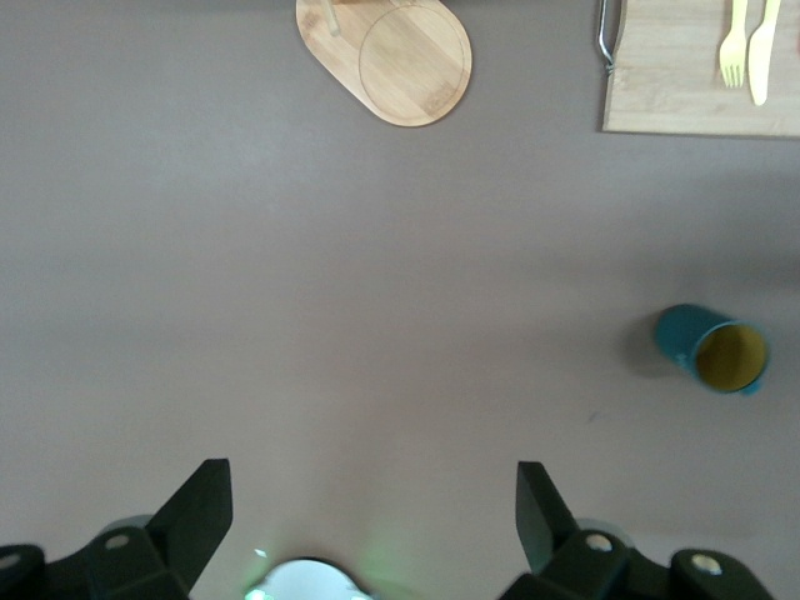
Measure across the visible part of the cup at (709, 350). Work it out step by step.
True span ≈ 8.4 cm
Edge pixels: (699, 381), (723, 314)
Span in pixels = √((723 − 699)² + (381 − 314)²) = 71 px
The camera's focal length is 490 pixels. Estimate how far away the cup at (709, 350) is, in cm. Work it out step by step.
Distance from the camera = focal length × true span / span in pixels = 490 × 8.4 / 71 = 58.0 cm
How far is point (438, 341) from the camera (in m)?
0.632
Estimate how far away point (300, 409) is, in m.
0.666
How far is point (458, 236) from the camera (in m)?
0.600
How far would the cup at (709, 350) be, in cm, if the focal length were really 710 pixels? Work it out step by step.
Distance from the camera = focal length × true span / span in pixels = 710 × 8.4 / 71 = 84.0 cm
